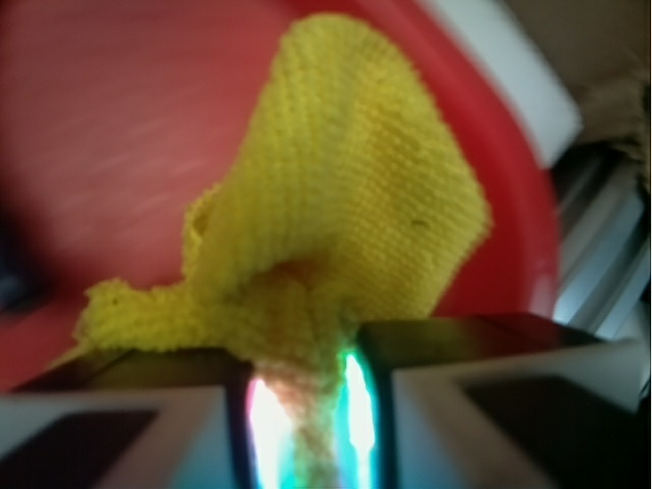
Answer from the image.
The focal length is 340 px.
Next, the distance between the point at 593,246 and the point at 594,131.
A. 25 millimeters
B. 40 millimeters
B.
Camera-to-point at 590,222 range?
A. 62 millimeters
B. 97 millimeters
B.
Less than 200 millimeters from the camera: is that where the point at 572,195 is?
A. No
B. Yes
B.
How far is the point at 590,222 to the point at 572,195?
11 millimeters
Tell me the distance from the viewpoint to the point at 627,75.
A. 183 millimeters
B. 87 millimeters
B.
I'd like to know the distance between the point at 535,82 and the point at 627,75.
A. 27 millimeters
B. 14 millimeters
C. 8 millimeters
A.
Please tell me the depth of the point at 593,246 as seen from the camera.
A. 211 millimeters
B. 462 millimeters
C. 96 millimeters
C.
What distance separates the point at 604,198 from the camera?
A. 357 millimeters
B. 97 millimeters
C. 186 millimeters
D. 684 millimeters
B.
